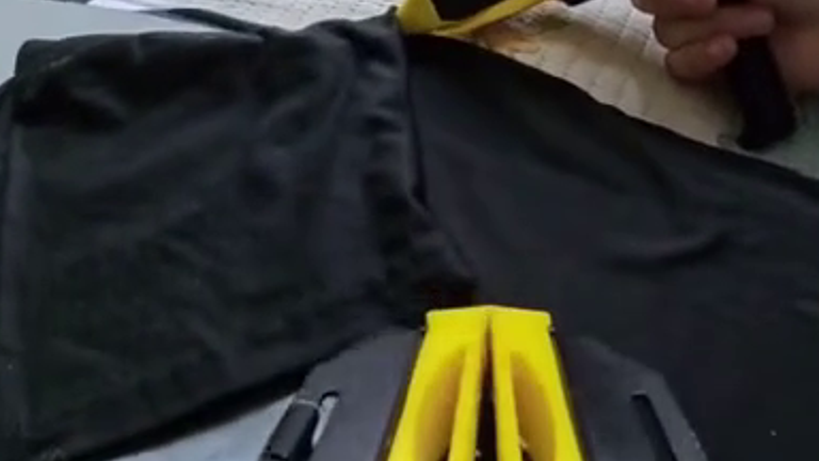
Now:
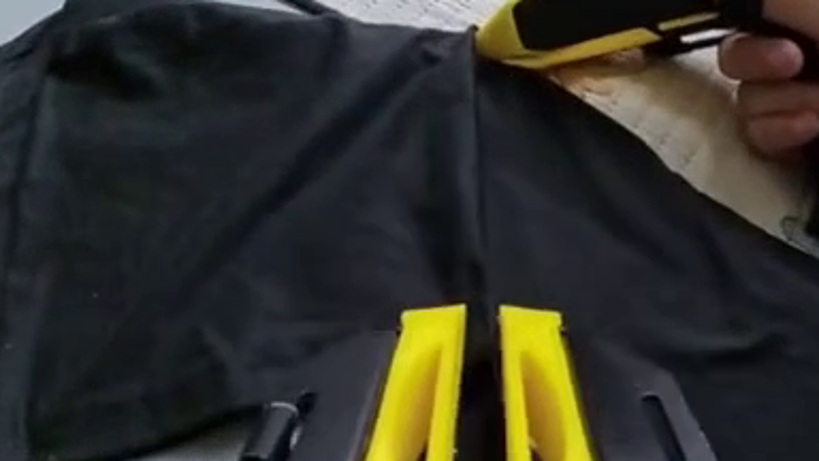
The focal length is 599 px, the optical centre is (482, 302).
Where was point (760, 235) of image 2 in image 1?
[697, 147]
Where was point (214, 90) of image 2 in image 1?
[169, 116]
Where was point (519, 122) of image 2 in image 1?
[451, 88]
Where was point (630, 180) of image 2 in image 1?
[565, 120]
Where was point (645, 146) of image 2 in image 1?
[576, 88]
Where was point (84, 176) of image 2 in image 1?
[61, 216]
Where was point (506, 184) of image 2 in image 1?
[451, 144]
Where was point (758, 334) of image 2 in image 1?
[711, 232]
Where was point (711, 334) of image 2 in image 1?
[666, 239]
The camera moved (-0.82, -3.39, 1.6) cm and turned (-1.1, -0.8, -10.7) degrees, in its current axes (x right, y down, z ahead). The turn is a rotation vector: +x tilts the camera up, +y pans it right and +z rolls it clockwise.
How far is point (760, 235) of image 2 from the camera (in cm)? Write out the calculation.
Same point in image 1: (697, 147)
Lens distortion: too large to triangulate
Depth by eye ≈ 30.0 cm
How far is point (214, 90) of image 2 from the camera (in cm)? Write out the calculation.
Same point in image 1: (169, 116)
Lens distortion: too large to triangulate
Depth by eye ≈ 33.9 cm
